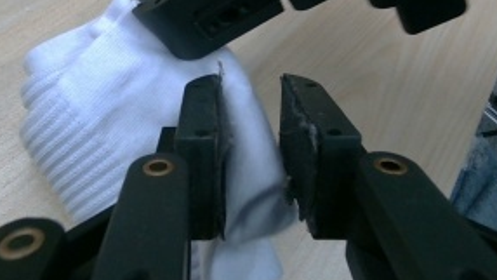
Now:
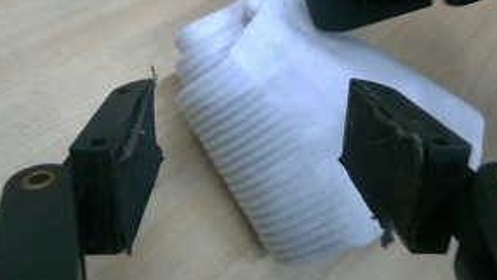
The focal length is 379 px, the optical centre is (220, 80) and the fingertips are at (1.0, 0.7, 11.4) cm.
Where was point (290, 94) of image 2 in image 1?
[133, 129]
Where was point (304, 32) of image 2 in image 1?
[161, 57]
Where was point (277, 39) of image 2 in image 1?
[121, 63]
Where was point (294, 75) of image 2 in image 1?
[140, 106]
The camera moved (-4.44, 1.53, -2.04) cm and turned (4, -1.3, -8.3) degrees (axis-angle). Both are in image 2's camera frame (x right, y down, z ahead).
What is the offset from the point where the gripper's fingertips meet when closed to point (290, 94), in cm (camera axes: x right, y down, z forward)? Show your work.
In image 1: (133, 129)
Lens distortion: small
Without the rotation = (133, 129) rotated by (-4, 1.3, 8.3) degrees = (133, 143)
Disparity in x = 133 - 290 = -157 px
Pixels from centre = 133 - 220 = -87 px
Depth = (focal length * move right - pixels from centre * move ahead) / disparity = (379 * (-4.44) - (-87) * (-2.04)) / (-157) = (-1682.76 - 177.48) / (-157) = -1860.24 / (-157) = 11.8 cm
Right of the camera = (x - centre x) * depth / focal length = (290 - 220) * 11.8 / 379 = 2.2 cm
Down from the camera = (y - centre y) * depth / focal length = (94 - 80) * 11.8 / 379 = 0.4 cm
From the fingertips = (right, down, depth) - fingertips = (2.2, 0.4, 11.8) - (1.0, 0.7, 11.4) = (1.2, -0.3, 0.4) cm
Is that point where the fingertips would close? maybe
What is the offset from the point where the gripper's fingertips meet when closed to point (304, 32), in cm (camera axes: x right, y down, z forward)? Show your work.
In image 1: (161, 57)
Lens distortion: small
Without the rotation = (161, 57) rotated by (-4, 1.3, 8.3) degrees = (172, 76)
Disparity in x = 172 - 304 = -132 px
Pixels from centre = 172 - 220 = -48 px
Depth = (focal length * move right - pixels from centre * move ahead) / disparity = (379 * (-4.44) - (-48) * (-2.04)) / (-132) = (-1682.76 - 97.92) / (-132) = -1780.68 / (-132) = 13.5 cm
Right of the camera = (x - centre x) * depth / focal length = (304 - 220) * 13.5 / 379 = 3.0 cm
Down from the camera = (y - centre y) * depth / focal length = (32 - 80) * 13.5 / 379 = -1.7 cm
From the fingertips = (right, down, depth) - fingertips = (3.0, -1.7, 13.5) - (1.0, 0.7, 11.4) = (2.0, -2.4, 2.1) cm
Is that point where the fingertips would close? no
